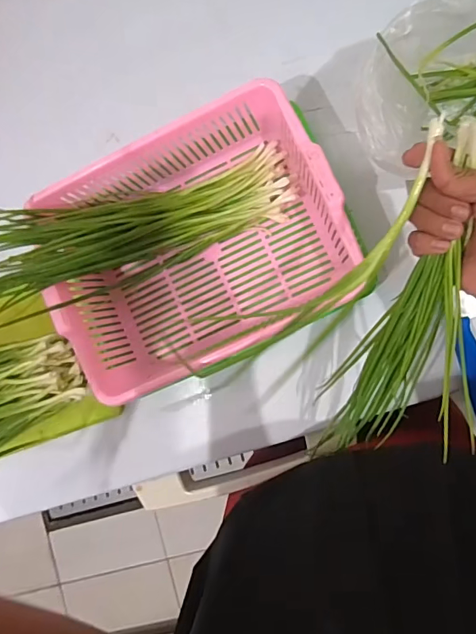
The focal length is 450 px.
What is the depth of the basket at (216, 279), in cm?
50.4
